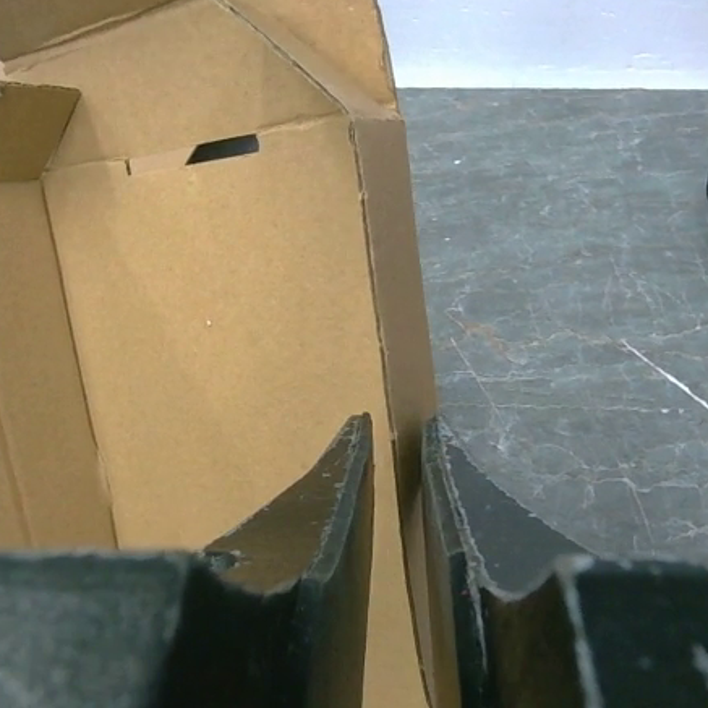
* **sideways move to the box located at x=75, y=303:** left by 10.4 centimeters
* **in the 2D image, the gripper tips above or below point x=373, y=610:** above
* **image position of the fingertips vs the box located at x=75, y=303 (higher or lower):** lower
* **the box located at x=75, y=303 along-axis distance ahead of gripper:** 7.2 centimeters
